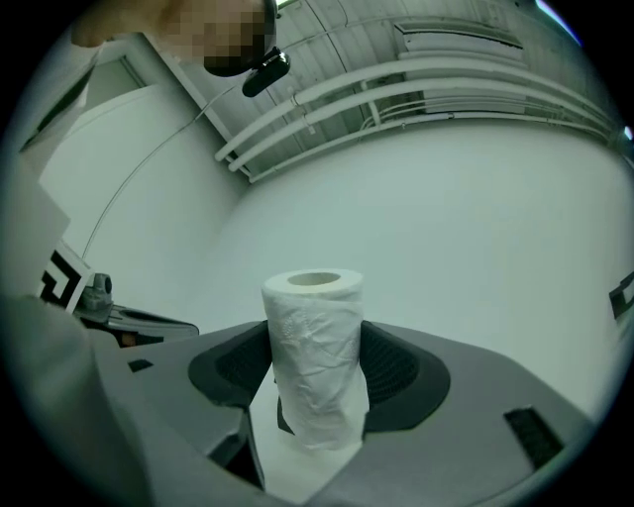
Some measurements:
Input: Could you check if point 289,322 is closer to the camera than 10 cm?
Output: Yes.
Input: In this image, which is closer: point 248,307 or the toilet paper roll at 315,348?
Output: The toilet paper roll at 315,348.
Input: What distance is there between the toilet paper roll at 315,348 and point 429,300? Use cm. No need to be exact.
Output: 37 cm.
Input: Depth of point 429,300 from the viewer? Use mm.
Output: 314 mm.
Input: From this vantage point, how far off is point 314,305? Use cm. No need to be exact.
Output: 8 cm.
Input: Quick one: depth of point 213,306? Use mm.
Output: 654 mm.
